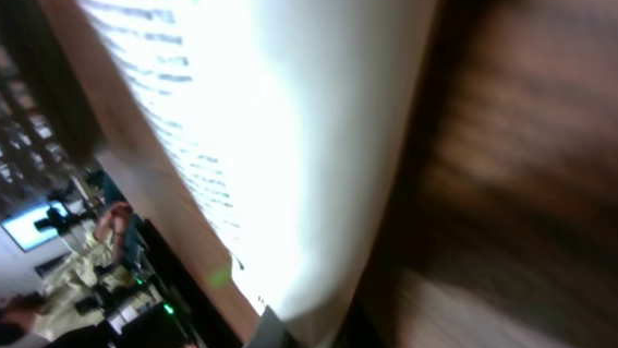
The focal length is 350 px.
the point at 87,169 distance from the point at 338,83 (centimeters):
49.3
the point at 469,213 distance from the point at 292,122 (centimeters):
3.9
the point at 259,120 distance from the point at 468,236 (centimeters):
4.9
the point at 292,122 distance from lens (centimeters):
6.7
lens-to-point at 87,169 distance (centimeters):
46.0
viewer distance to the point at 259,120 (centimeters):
7.0
